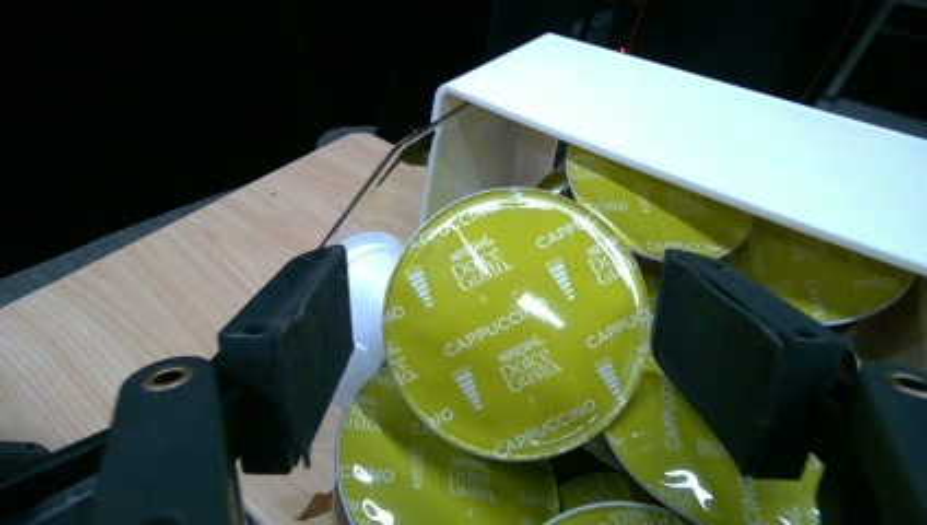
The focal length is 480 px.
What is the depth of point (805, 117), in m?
0.136
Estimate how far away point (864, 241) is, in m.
0.097
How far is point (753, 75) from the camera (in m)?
1.267
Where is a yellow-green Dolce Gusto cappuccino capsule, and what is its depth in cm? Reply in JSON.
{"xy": [517, 329], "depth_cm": 9.3}
